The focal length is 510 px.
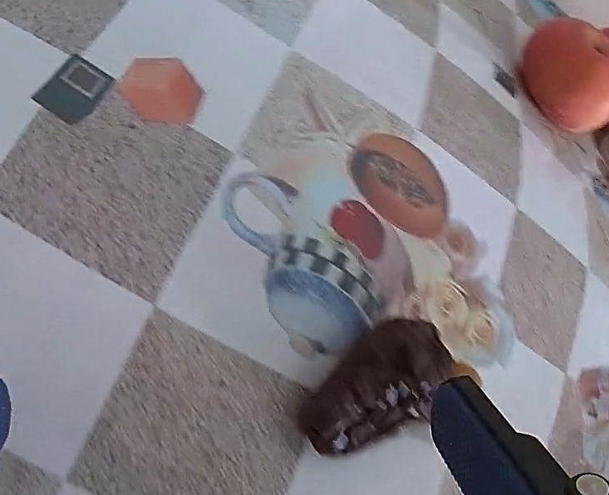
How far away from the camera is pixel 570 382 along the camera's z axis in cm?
23.8

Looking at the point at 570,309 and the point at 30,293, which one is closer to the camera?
the point at 30,293

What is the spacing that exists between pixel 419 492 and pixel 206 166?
148 mm

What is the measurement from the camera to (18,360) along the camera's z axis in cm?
12.8

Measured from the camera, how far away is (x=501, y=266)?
0.230m

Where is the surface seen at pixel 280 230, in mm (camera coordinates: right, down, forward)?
(-8, -6, 180)

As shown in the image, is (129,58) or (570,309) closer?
(129,58)

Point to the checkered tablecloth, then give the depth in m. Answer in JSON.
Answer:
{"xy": [59, 174], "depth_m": 0.148}

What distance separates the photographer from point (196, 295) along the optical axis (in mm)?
160

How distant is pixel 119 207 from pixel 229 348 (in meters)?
0.058

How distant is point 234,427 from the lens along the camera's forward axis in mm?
154

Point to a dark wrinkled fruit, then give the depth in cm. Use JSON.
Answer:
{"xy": [377, 385], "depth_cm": 15.6}

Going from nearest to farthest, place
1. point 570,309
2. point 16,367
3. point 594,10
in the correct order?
point 16,367
point 570,309
point 594,10

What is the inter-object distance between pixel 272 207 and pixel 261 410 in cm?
7.1

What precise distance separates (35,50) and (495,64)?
0.839ft

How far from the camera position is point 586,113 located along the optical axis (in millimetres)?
273

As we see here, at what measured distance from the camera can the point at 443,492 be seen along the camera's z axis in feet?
0.609

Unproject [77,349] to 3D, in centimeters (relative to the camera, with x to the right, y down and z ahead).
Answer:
(-6.6, 3.1, 13.7)

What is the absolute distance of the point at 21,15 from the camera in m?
0.153
